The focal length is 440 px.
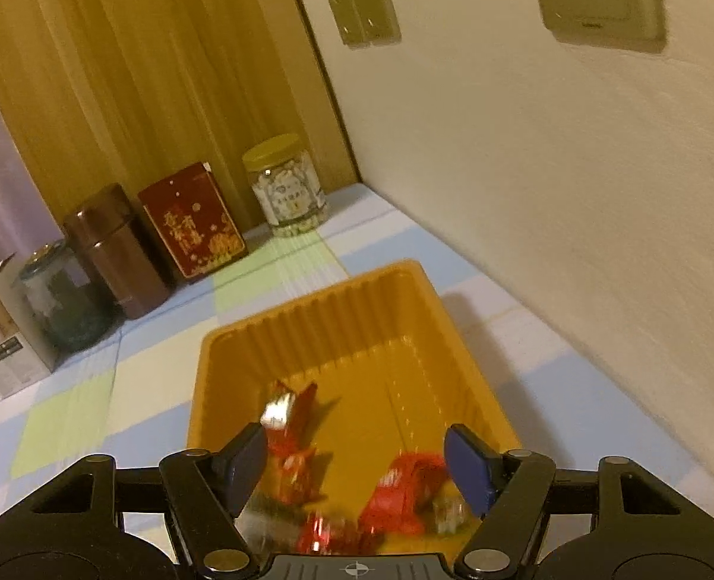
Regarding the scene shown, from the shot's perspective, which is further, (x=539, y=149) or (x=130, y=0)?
(x=130, y=0)

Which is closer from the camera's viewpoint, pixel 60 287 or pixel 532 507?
pixel 532 507

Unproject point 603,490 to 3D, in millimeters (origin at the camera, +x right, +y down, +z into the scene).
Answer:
(47, 37, 69)

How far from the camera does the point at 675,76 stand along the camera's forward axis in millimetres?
150

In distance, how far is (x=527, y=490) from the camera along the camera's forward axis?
0.242 ft

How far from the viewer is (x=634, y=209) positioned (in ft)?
0.720

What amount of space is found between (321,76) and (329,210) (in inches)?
8.82

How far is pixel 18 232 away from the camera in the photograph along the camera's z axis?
124.8 centimetres

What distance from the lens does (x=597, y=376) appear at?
30.9 cm

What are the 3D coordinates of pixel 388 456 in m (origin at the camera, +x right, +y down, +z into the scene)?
(0.023, 0.122, 0.313)

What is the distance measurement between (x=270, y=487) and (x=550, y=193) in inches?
11.99

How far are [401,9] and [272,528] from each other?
43.1 centimetres

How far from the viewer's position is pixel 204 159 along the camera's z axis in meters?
0.659

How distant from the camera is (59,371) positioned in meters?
0.582

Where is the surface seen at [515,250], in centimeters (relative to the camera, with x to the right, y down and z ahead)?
(14.1, -3.7, 38.1)

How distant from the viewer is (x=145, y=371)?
0.508 metres

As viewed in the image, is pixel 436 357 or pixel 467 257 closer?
pixel 436 357

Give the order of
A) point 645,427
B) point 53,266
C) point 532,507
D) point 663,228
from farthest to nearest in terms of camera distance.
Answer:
point 53,266
point 645,427
point 663,228
point 532,507

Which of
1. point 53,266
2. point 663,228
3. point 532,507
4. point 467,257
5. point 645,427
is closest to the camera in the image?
point 532,507

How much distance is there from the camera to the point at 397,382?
37.0 centimetres

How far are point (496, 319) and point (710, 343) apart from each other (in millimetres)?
218

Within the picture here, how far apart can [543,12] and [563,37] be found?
1.9 cm

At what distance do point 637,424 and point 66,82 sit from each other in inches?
31.80
